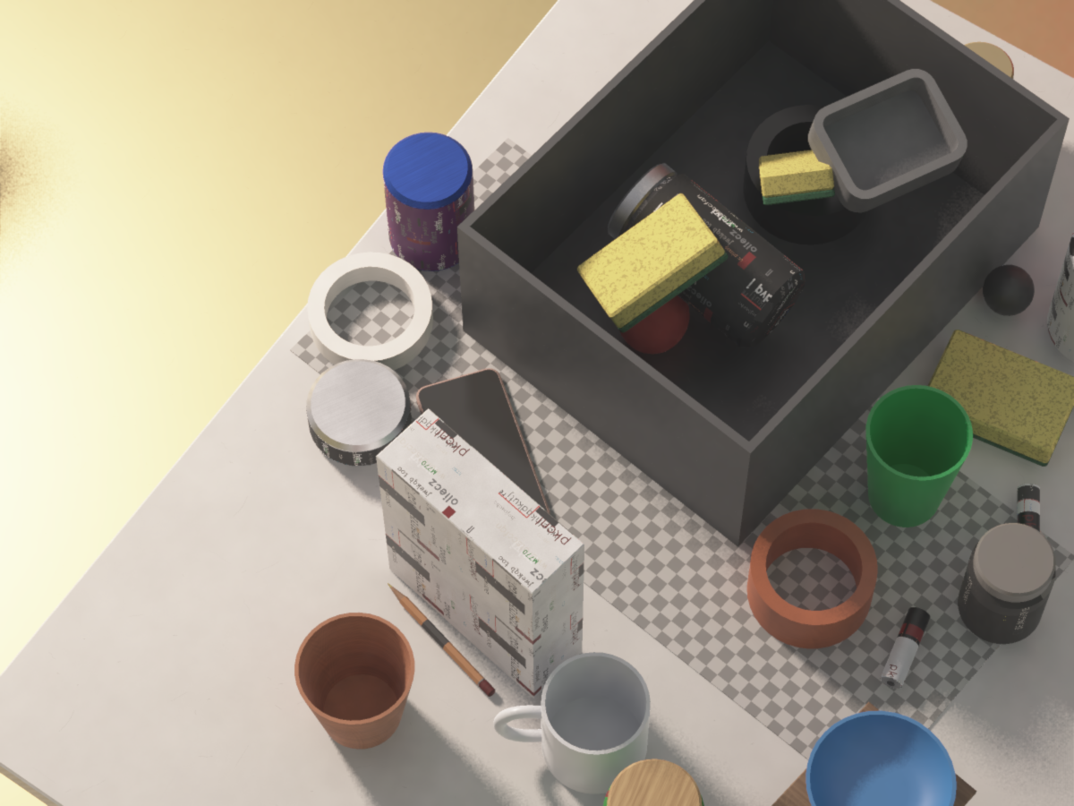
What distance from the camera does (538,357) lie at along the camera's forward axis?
94.79 inches

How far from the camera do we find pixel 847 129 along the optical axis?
95.60 inches

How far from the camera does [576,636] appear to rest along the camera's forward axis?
7.583ft

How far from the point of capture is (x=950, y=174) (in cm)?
254.9

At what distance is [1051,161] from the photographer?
7.933ft

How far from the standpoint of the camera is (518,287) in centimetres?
233.2

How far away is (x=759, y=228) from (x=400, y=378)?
0.341m

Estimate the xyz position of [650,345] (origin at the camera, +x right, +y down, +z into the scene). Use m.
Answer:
(0.093, -0.047, 2.433)

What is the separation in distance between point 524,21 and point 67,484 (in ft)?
2.480

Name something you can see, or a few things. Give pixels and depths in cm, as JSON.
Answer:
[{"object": "mug", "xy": [587, 721], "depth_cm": 232.1}, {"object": "tray", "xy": [888, 140], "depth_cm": 242.8}]

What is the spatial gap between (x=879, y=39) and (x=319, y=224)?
0.942 meters

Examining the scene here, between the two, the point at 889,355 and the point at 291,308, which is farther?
the point at 291,308

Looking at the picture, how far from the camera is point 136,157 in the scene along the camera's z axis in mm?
3298

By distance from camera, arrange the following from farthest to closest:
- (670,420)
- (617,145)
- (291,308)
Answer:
(291,308), (617,145), (670,420)

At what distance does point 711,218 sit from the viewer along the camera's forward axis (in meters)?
2.393

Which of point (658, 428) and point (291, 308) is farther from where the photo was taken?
point (291, 308)

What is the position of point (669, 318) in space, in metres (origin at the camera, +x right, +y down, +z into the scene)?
(0.109, -0.069, 2.424)

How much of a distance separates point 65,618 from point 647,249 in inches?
21.64
